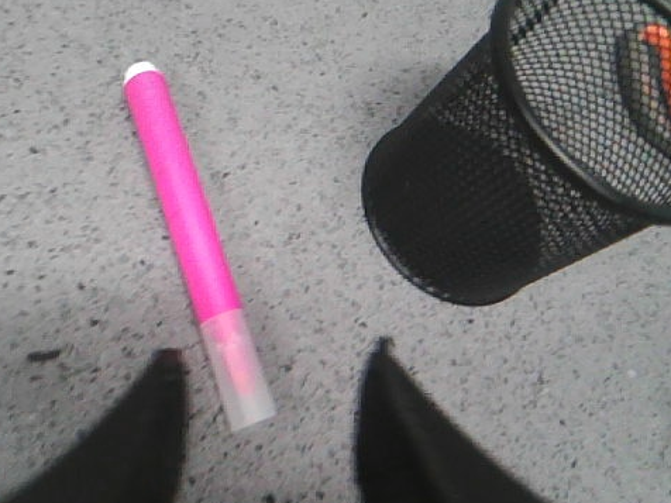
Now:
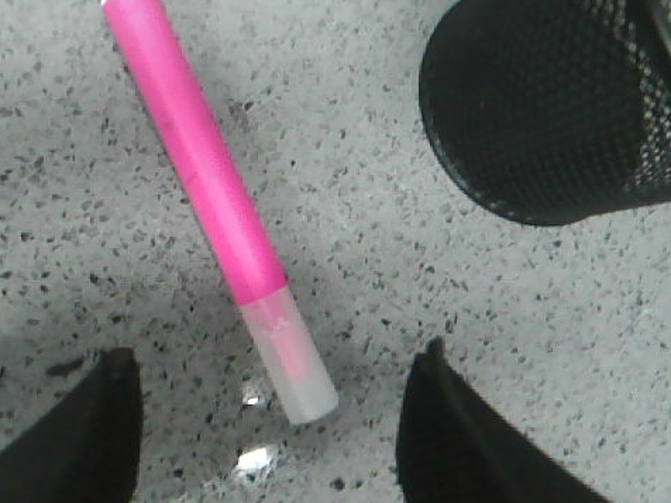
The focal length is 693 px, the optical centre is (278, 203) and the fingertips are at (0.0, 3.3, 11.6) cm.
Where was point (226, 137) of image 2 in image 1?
[205, 192]
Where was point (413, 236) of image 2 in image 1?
[351, 295]
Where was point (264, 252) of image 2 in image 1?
[226, 278]
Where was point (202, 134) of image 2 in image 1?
[188, 182]
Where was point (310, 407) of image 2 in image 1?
[252, 413]
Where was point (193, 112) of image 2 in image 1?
[183, 166]
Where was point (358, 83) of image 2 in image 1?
[314, 173]
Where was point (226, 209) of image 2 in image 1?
[199, 239]
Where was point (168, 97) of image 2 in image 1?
[164, 152]
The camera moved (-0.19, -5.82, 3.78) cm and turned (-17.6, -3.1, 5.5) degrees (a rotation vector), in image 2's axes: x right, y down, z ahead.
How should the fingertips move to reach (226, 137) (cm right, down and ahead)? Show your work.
Same point in image 1: (205, 192)
Lens distortion: small
Corrected for the turn = (205, 192) rotated by (17.6, 3.1, -5.5) degrees = (229, -22)
Disparity in y = -22 - 137 = -159 px
Pixels from centre = -22 - 203 = -225 px
Depth = (focal length × move down - pixels from centre × move ahead) / disparity = (693 × (-5.82) - (-225) × 3.78) / (-159) = (-4033.26 - (-850.5)) / (-159) = -3182.76 / (-159) = 20.0 cm
Right of the camera = (x - centre x) × depth / focal length = (226 - 278) × 20.0 / 693 = -1.5 cm
Down from the camera = (y - centre y) × depth / focal length = (137 - 203) × 20.0 / 693 = -1.9 cm
From the fingertips = (right, down, depth) - fingertips = (-1.5, -1.9, 20.0) - (0.0, 3.3, 11.6) = (-1.5, -5.2, 8.4) cm
If I closed now, would that point be between the fingertips? no
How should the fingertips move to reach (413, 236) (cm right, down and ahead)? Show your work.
Same point in image 1: (351, 295)
Lens distortion: small
Corrected for the turn = (351, 295) rotated by (17.6, 3.1, -5.5) degrees = (388, 71)
Disparity in y = 71 - 236 = -165 px
Pixels from centre = 71 - 203 = -132 px
Depth = (focal length × move down - pixels from centre × move ahead) / disparity = (693 × (-5.82) - (-132) × 3.78) / (-165) = (-4033.26 - (-498.96)) / (-165) = -3534.3 / (-165) = 21.4 cm
Right of the camera = (x - centre x) × depth / focal length = (413 - 278) × 21.4 / 693 = 4.2 cm
Down from the camera = (y - centre y) × depth / focal length = (236 - 203) × 21.4 / 693 = 1.0 cm
From the fingertips = (right, down, depth) - fingertips = (4.2, 1.0, 21.4) - (0.0, 3.3, 11.6) = (4.2, -2.3, 9.8) cm
If I closed now, would that point be between the fingertips? no
